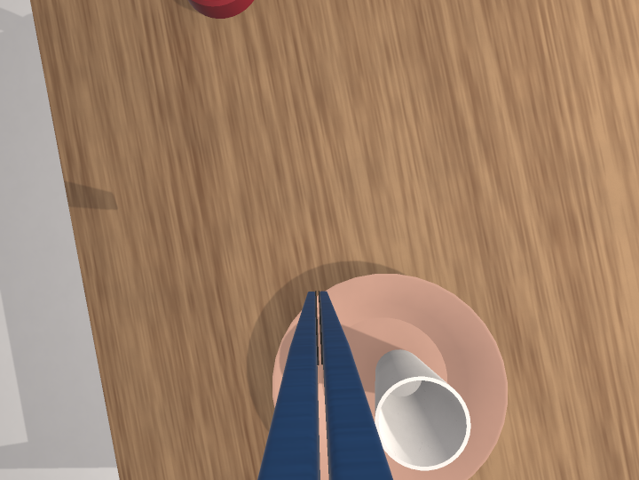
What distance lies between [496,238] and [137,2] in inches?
18.62

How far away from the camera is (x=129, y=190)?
32.8 cm

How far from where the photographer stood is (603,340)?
0.970 feet

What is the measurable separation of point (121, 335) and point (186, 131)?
24.2cm

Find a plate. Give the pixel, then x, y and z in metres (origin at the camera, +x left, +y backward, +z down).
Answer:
(429, 336), at (-0.114, -0.303, 0.101)

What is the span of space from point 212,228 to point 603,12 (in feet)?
1.52

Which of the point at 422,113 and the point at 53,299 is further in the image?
the point at 53,299

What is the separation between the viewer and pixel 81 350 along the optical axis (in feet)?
3.22

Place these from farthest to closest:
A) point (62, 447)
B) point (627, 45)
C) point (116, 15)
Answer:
point (62, 447)
point (116, 15)
point (627, 45)

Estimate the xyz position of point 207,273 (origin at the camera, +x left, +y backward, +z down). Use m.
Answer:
(0.125, -0.323, 0.037)

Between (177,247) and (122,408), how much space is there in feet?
0.64

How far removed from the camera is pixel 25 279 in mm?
995

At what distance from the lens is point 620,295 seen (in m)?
0.29

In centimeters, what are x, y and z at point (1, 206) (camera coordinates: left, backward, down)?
(109.7, -100.0, -11.5)

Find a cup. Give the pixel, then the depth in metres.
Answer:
[418, 413], 0.274 metres

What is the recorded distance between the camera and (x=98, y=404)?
97.9cm

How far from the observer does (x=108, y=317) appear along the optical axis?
0.33 meters

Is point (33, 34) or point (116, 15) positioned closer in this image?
point (116, 15)

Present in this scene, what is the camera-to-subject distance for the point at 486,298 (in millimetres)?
303
